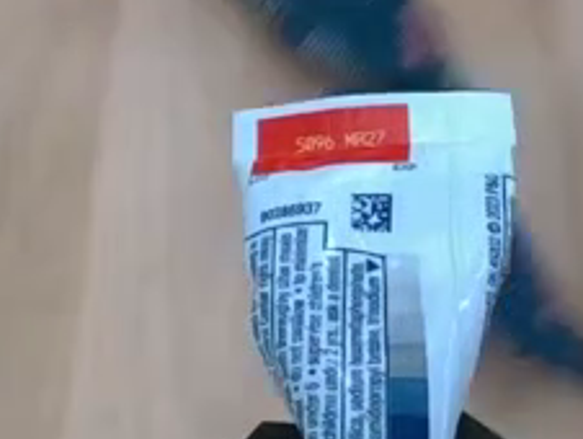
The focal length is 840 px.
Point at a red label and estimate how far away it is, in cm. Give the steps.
Pixel: (362, 132)
Endpoints: (259, 145), (408, 131)
Span in the image = sqrt((408 - 259)**2 + (145 - 131)**2) = 150 px
Actual span ~ 1.8 cm
Depth = focal length * actual span / span in the image = 840 * 1.8 / 150 = 10.1 cm
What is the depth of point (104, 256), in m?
0.228
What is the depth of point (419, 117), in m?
0.098
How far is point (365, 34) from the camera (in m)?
0.228
